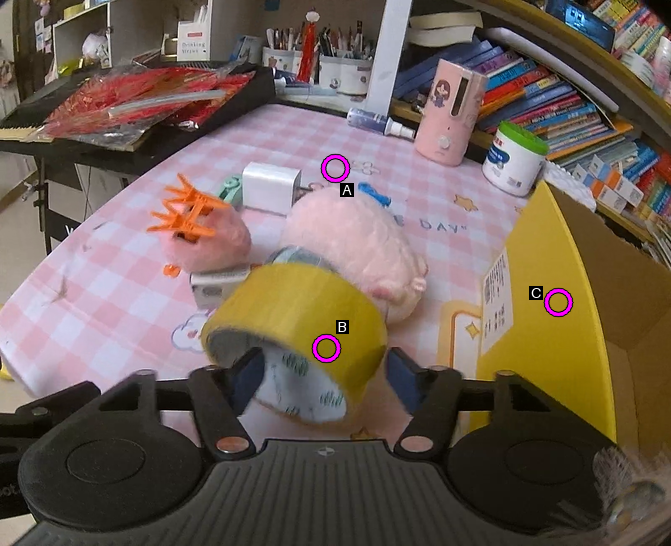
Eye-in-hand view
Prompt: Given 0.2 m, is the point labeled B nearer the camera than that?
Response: yes

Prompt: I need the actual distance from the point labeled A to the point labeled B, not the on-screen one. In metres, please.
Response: 0.32

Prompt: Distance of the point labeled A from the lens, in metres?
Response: 0.39

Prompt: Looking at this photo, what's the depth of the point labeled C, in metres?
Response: 0.13

